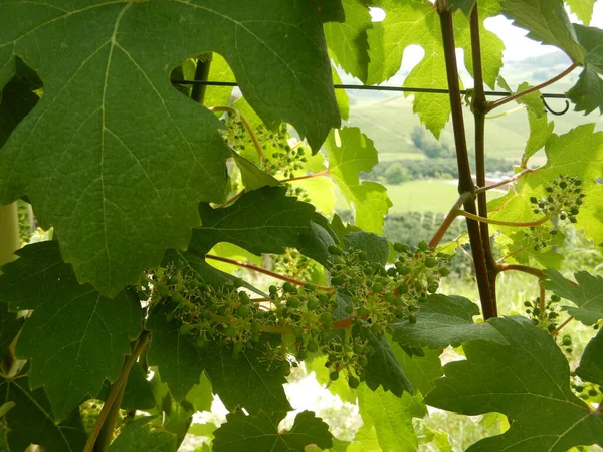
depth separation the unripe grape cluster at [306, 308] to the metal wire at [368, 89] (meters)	0.128
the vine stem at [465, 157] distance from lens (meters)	0.655
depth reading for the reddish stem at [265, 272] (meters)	0.680
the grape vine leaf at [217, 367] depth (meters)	0.592
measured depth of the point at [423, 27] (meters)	0.756
